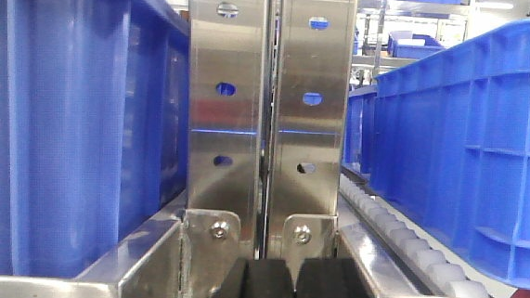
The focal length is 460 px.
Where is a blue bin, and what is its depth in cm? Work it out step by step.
Position in the image: (484, 129)
Edges: (482, 35), (482, 271)
Apparent span = 271 - 35 = 236 px
Real span ≈ 15.0 cm
Depth = focal length · real span / apparent span = 460 · 15.0 / 236 = 29.2 cm
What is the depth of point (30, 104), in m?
0.217
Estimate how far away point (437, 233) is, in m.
0.383
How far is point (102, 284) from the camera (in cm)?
19.4
